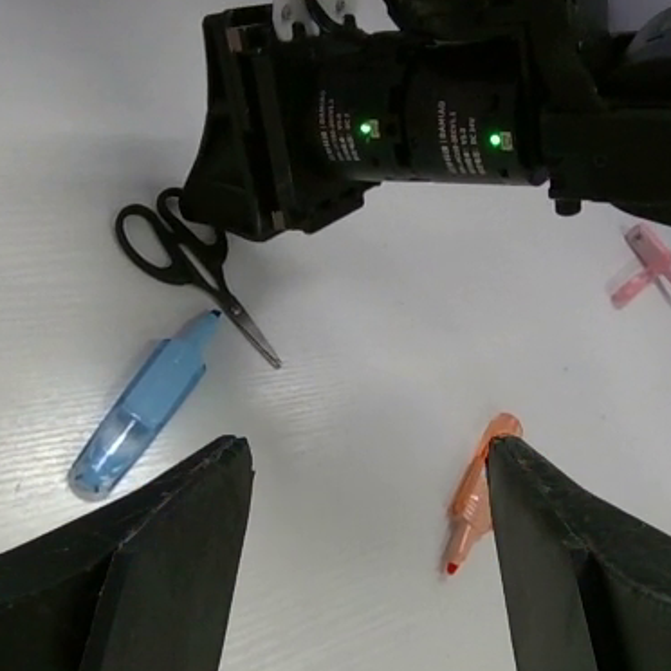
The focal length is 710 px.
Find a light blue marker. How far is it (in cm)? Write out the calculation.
Location: (168, 376)
Endpoints: (83, 496), (216, 310)
Span in the image = √((216 − 83)² + (496 − 310)²) = 229 px
Real span ≈ 11.5 cm
Distance = focal length × real span / span in the image = 710 × 11.5 / 229 = 35.7 cm
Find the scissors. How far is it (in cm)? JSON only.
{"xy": [181, 244], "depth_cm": 38.5}
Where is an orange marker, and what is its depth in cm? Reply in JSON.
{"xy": [469, 511], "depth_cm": 40.7}
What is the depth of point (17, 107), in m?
0.367
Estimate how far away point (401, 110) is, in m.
0.275
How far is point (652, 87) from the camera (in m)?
0.224
